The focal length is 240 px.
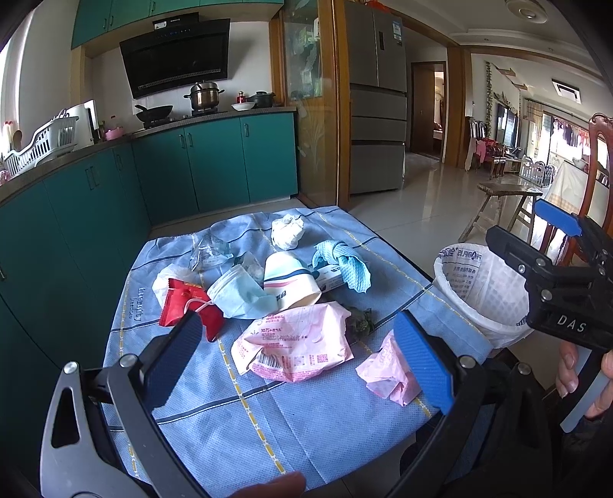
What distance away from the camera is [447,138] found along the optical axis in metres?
3.313

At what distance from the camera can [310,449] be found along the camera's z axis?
165 millimetres

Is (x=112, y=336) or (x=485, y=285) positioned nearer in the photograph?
(x=112, y=336)

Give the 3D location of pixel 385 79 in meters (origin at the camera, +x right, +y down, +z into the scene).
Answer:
(0.764, -1.434, 1.540)

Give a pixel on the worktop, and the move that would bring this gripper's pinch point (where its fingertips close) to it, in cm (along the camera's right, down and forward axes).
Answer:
(292, 421), offset (-0.4, 14.4, 6.2)

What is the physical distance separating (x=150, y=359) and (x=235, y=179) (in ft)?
5.966

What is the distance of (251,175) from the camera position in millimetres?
1777

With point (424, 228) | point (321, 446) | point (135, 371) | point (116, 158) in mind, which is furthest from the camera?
point (424, 228)

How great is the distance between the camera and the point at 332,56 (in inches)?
38.93

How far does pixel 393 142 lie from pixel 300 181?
96.0 centimetres

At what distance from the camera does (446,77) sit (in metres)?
2.755

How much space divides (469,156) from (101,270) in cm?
478.7

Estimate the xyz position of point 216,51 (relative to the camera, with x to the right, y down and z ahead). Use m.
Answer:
(-0.673, -1.631, 1.380)

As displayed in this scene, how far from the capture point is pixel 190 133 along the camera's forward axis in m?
1.437

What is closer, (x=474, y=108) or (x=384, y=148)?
(x=384, y=148)

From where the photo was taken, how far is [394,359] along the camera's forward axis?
0.188 metres

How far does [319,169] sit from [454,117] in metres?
3.459

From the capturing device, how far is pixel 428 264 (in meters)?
1.191
